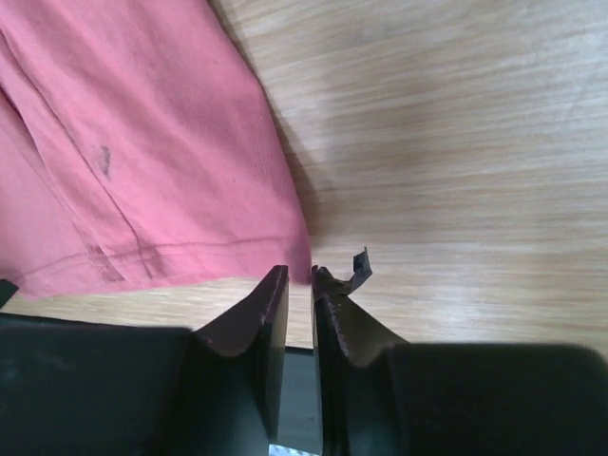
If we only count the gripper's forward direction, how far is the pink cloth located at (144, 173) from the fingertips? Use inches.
Close to 1.8 in.
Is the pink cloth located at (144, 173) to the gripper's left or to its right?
Left for the pink cloth located at (144, 173).
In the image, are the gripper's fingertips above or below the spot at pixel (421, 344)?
In the image, the gripper's fingertips are above the spot at pixel (421, 344).
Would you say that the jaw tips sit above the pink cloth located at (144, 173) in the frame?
No.
